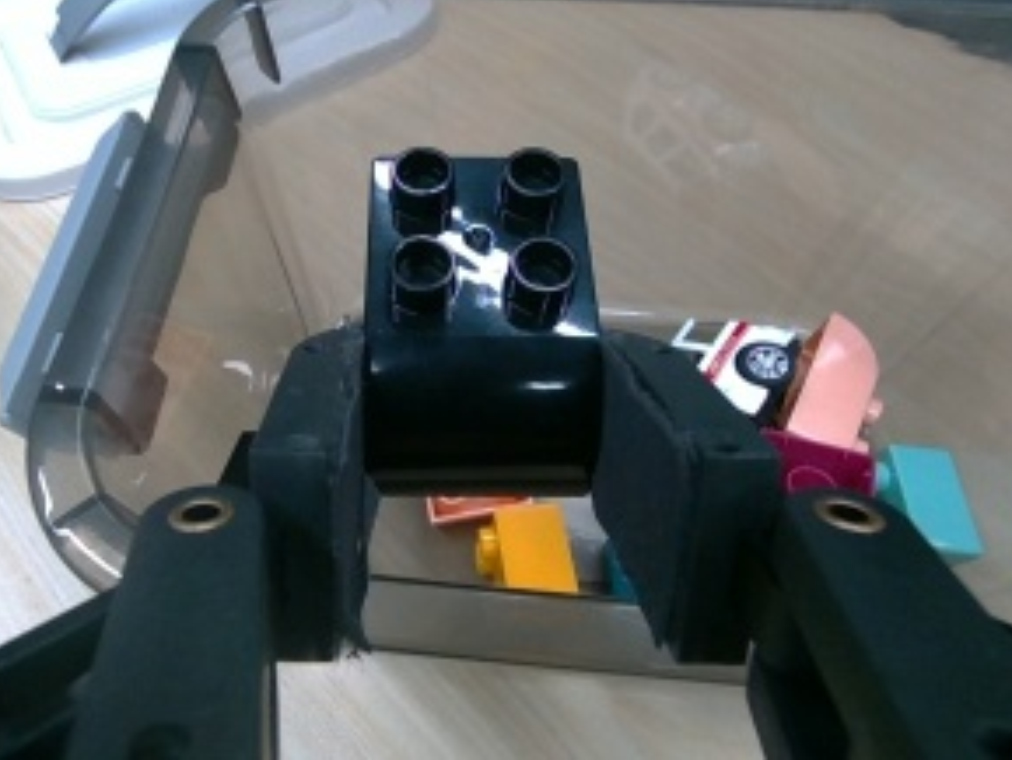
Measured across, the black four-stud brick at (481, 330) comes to 3.2 centimeters.
